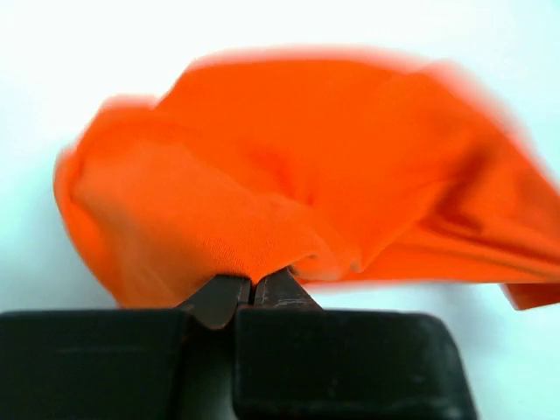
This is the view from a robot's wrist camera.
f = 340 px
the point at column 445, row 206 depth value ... 30 cm
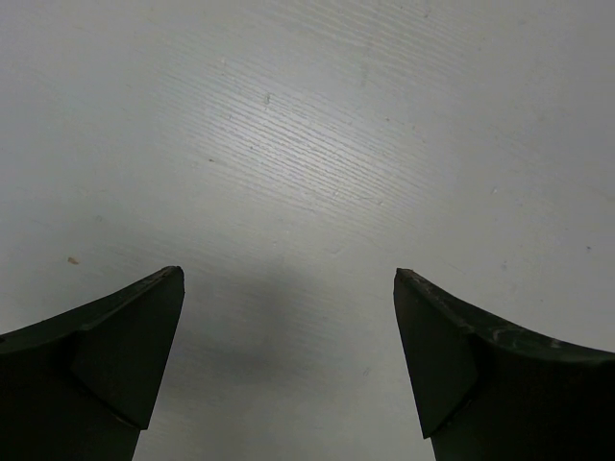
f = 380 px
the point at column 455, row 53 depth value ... 25 cm
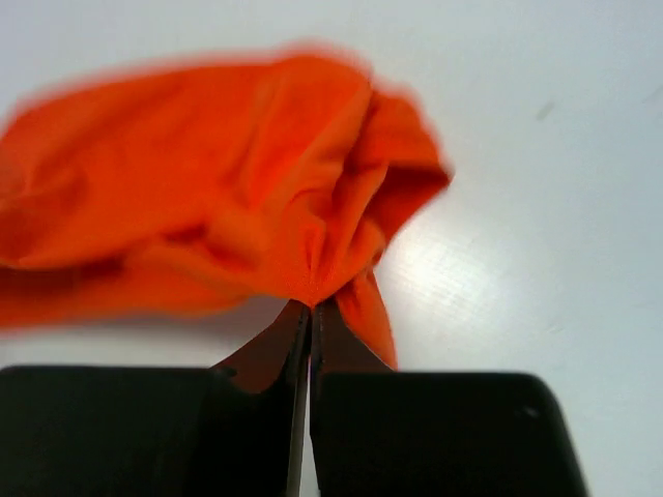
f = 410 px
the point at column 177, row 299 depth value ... 26 cm
